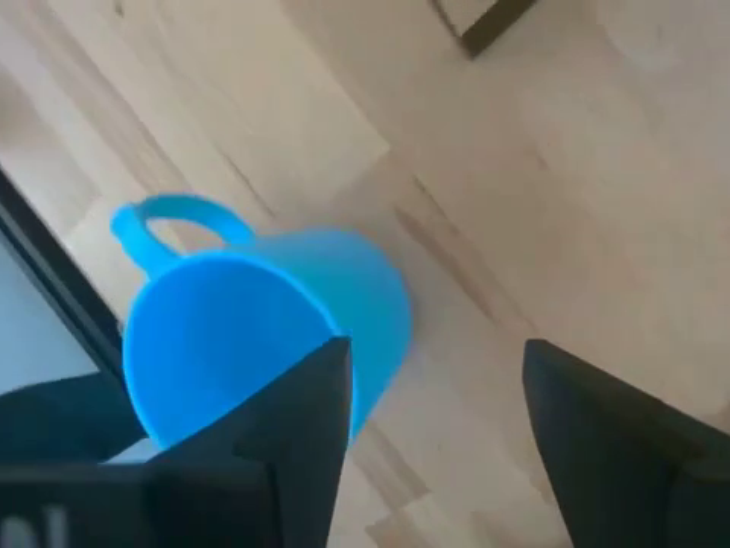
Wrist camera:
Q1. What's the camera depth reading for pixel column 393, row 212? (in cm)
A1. 22.6 cm

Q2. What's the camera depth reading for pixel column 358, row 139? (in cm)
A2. 22.4 cm

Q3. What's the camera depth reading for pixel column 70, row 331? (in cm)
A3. 29.5 cm

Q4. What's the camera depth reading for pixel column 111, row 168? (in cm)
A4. 26.9 cm

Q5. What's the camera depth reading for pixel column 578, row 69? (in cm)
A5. 19.0 cm

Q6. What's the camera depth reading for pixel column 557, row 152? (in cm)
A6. 19.8 cm

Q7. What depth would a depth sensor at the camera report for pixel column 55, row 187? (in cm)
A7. 28.4 cm

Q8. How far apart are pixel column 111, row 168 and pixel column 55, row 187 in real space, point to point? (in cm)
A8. 4.1 cm

